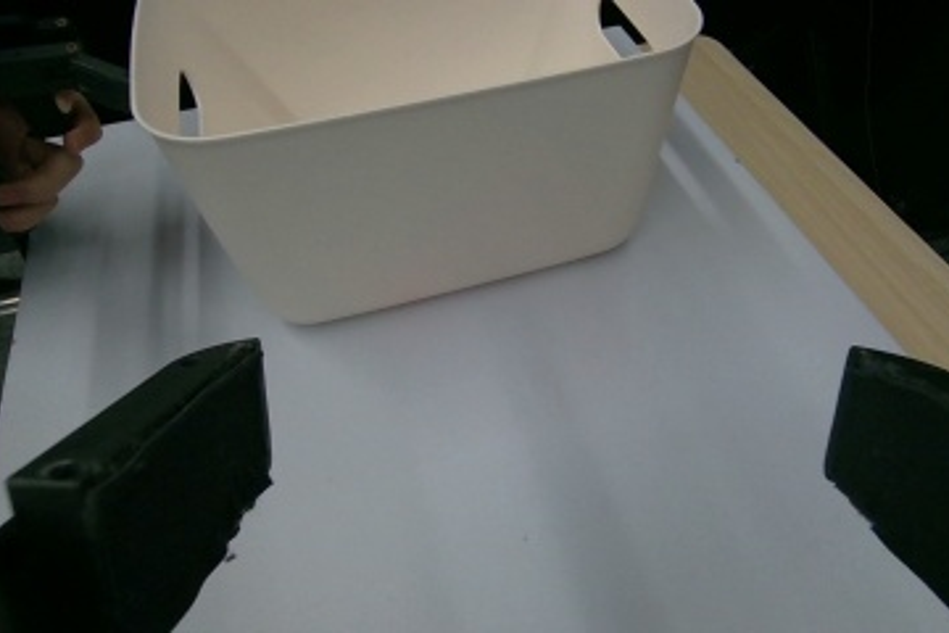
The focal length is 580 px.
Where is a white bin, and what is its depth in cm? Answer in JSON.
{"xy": [415, 162], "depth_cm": 26.0}
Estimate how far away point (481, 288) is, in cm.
36.3
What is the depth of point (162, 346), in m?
0.344
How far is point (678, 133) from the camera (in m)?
0.449
